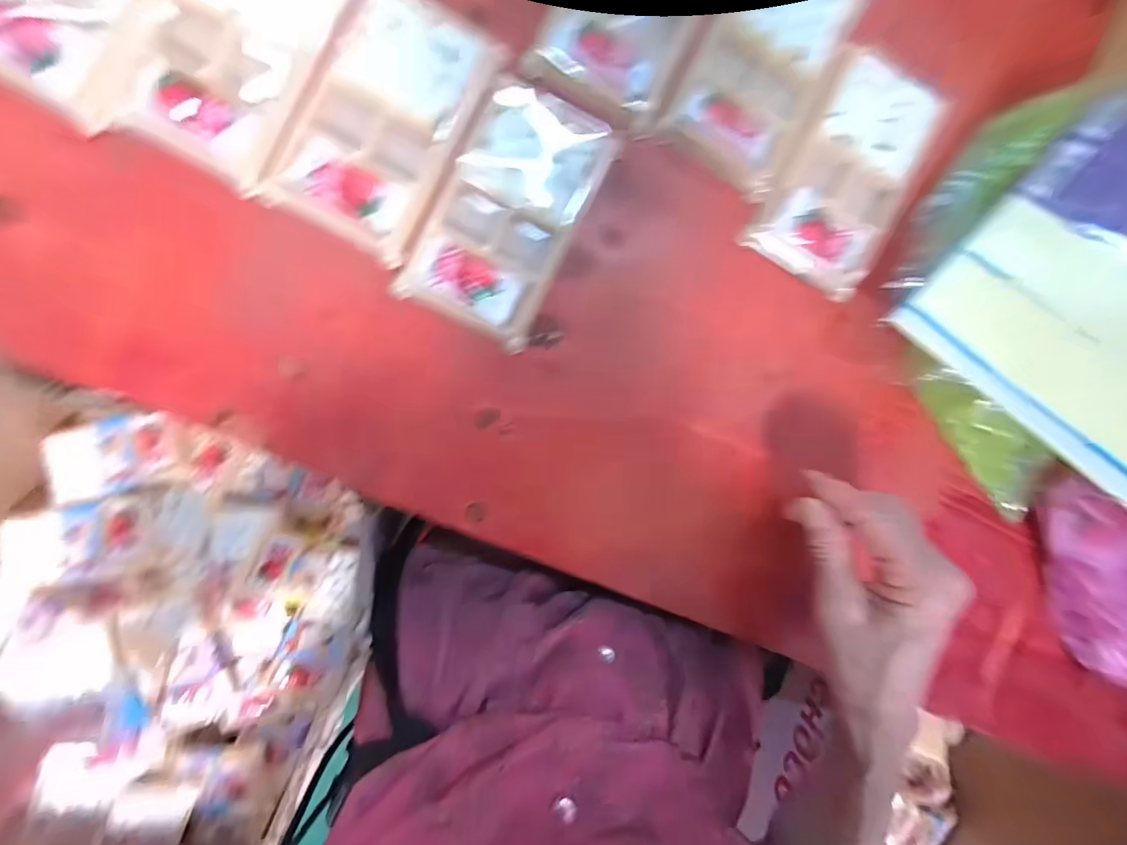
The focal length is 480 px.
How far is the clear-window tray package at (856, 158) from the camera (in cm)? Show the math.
Endpoints: (896, 67), (792, 275)
Actual span ≈ 14.0 cm
Apparent span = √((896 - 792)² + (275 - 67)²) = 233 px
Depth = focal length × actual span / apparent span = 480 × 14.0 / 233 = 28.8 cm
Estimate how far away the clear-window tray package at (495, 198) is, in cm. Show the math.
Endpoints: (564, 100), (457, 317)
Actual span ≈ 13.6 cm
Apparent span = √((564 - 457)² + (317 - 100)²) = 242 px
Depth = focal length × actual span / apparent span = 480 × 13.6 / 242 = 27.0 cm
